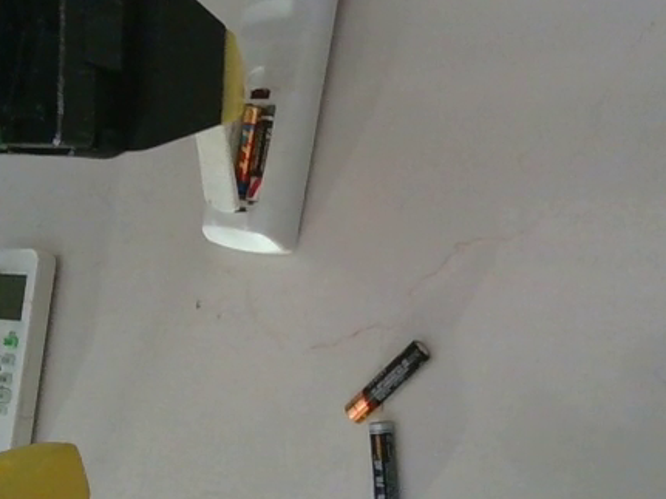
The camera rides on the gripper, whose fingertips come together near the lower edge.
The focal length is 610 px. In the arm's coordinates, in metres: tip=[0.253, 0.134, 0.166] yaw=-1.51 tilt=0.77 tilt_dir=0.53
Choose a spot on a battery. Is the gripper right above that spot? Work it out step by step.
Battery: at (414, 357)
Spot straight below the gripper: (544, 420)
Gap right in the picture: about -0.049 m
Gap up in the picture: about 0.023 m
Picture right, in the arm's axes = (cos(yaw), sin(yaw)) = (cos(-1.51), sin(-1.51)) = (0.061, -0.998)
Picture up, in the arm's axes = (-sin(yaw), cos(yaw)) = (0.998, 0.061)
Move = gap right * picture right + gap up * picture up = -0.049 * (0.061, -0.998) + 0.023 * (0.998, 0.061) = (0.020, 0.050) m
Goal = tip + move = (0.253, 0.134) + (0.020, 0.050) = (0.273, 0.184) m
Distance to move = sqrt(0.020^2 + 0.050^2) = 0.054 m
Lined up (within 0.02 m)? 0.054 >= 0.02, so no
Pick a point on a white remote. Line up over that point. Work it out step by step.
White remote: at (13, 295)
Spot straight below the gripper: (544, 420)
Gap right in the picture: about -0.292 m
Gap up in the picture: about 0.061 m
Picture right, in the arm's axes = (cos(yaw), sin(yaw)) = (cos(-1.51), sin(-1.51)) = (0.061, -0.998)
Picture up, in the arm's axes = (-sin(yaw), cos(yaw)) = (0.998, 0.061)
Move = gap right * picture right + gap up * picture up = -0.292 * (0.061, -0.998) + 0.061 * (0.998, 0.061) = (0.043, 0.295) m
Goal = tip + move = (0.253, 0.134) + (0.043, 0.295) = (0.296, 0.429) m
Distance to move = sqrt(0.043^2 + 0.295^2) = 0.298 m
Lined up before the move (within 0.02 m)? 0.298 >= 0.02, so no
